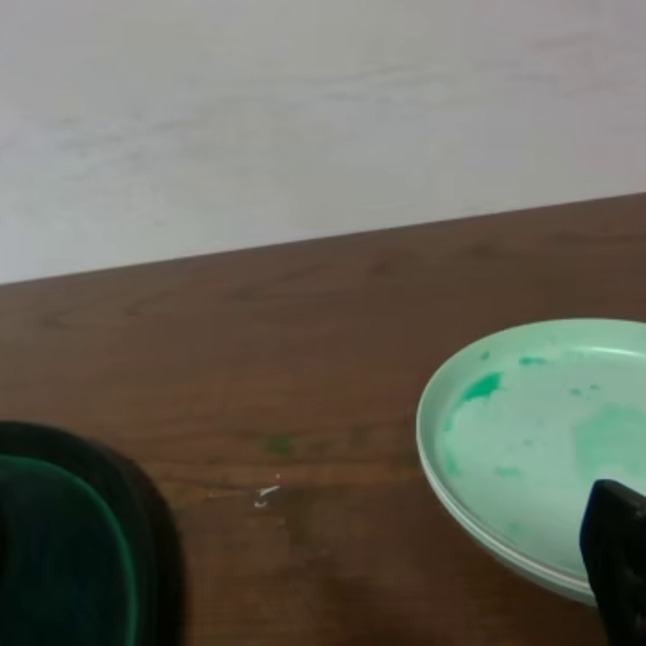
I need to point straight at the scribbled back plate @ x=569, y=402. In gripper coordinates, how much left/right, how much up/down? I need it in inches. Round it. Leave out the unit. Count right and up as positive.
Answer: 6, -4
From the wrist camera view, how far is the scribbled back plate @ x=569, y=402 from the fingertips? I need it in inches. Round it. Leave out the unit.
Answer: 11
